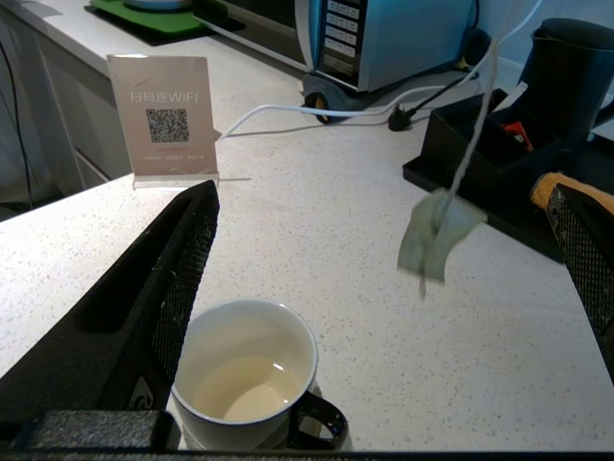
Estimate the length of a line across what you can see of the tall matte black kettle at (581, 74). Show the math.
Real size ≈ 15.5 cm
Endpoints: (563, 139), (595, 25)
Apparent size = √((595 − 563)² + (139 − 25)²) = 118 px
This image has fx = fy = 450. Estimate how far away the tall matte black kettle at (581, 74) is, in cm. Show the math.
Distance from the camera = focal length × real size / apparent size = 450 × 15.5 / 118 = 59.1 cm
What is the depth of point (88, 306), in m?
0.085
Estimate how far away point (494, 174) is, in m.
0.537
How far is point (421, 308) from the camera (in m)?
0.446
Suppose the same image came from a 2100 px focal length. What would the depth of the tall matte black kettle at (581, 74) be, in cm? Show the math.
Distance from the camera = focal length × real size / apparent size = 2100 × 15.5 / 118 = 275.8 cm
